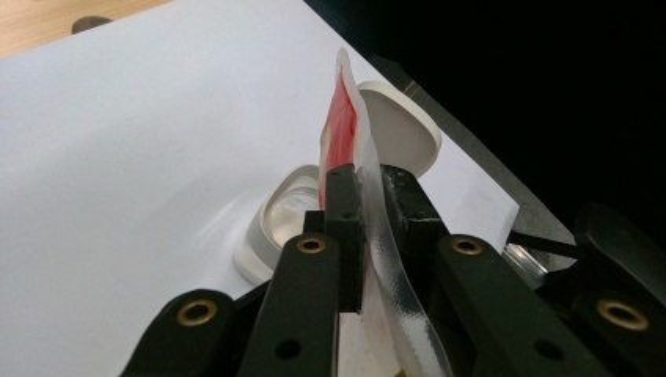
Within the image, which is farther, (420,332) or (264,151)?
(264,151)

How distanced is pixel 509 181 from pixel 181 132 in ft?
4.612

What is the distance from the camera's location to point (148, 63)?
347 mm

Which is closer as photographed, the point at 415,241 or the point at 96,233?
the point at 415,241

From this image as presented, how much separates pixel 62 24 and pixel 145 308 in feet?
1.009

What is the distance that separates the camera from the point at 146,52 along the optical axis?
0.351 m

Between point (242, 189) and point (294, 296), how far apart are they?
28.4cm

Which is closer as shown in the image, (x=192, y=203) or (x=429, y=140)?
(x=429, y=140)

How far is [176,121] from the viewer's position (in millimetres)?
333

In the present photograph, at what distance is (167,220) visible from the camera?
0.958 feet

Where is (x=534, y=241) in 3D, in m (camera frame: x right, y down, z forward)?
(0.772, 0.201, 1.298)

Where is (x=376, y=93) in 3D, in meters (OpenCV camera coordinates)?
(0.026, -0.057, 0.204)

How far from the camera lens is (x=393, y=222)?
87 millimetres

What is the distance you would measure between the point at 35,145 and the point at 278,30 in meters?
0.295

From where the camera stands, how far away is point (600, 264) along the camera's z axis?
385 millimetres

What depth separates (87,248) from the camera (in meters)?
0.259

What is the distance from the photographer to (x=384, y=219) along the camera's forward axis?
0.285 ft
